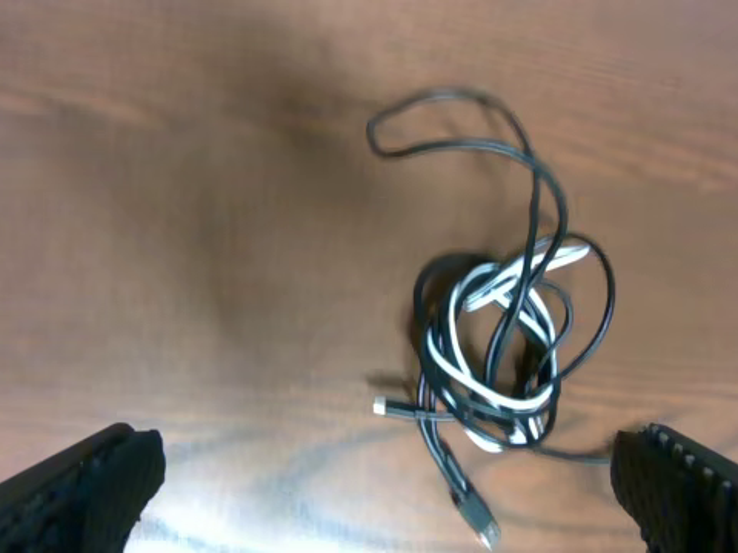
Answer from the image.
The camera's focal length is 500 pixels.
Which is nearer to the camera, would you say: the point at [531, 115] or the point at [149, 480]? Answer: The point at [149, 480]
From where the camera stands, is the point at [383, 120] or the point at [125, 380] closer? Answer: The point at [125, 380]
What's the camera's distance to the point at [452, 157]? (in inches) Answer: 13.9 inches
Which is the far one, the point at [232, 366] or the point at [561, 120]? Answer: The point at [561, 120]
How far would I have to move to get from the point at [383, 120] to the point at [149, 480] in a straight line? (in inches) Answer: 11.6 inches
